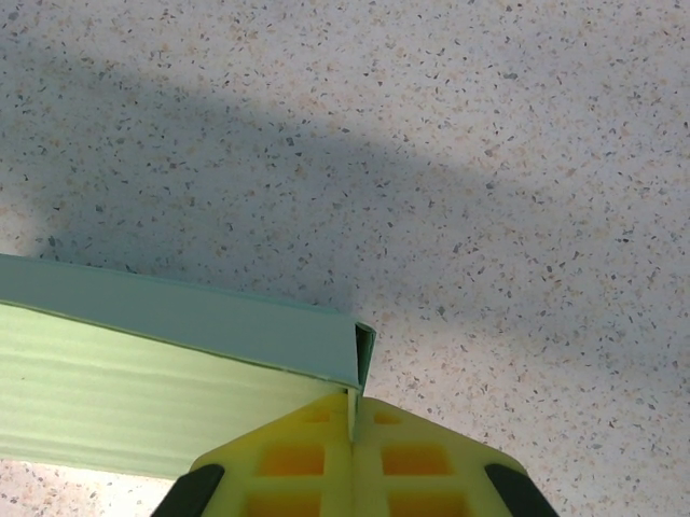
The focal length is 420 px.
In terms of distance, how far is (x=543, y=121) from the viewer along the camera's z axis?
8.58 inches

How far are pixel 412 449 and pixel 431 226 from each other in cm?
15.0

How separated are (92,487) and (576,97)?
304 millimetres

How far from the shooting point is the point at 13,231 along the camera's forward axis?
19.9 cm

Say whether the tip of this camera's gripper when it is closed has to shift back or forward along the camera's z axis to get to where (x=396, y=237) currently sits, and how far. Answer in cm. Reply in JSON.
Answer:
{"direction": "forward", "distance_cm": 11.5}

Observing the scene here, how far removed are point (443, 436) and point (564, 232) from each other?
17.4 centimetres

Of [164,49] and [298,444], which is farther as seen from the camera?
[164,49]

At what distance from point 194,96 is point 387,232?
119 mm

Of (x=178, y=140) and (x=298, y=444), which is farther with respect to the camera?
(x=178, y=140)

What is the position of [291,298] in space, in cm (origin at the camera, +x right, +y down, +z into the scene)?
(-2.6, 1.7, 20.2)

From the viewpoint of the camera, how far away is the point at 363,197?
20.9 cm

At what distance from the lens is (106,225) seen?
0.202 metres

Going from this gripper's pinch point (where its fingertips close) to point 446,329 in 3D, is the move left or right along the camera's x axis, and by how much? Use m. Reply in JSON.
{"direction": "right", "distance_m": 0.047}

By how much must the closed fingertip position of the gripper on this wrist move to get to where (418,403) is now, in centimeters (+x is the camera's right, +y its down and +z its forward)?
(3.3, 3.2, 10.6)

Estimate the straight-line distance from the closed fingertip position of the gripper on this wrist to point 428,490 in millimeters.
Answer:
36

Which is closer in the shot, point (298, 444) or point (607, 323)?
point (298, 444)

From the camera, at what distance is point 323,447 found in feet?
0.230

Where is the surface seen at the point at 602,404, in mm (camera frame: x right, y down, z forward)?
(124, 69, 203)

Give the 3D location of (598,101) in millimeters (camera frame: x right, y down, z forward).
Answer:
(133, -85, 221)

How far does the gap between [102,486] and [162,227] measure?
121mm

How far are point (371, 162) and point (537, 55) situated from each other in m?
0.108

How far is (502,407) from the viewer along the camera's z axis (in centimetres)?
20.0

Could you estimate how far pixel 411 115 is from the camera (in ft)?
0.705

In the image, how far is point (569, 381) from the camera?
203mm

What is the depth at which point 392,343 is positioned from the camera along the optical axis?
20.2cm
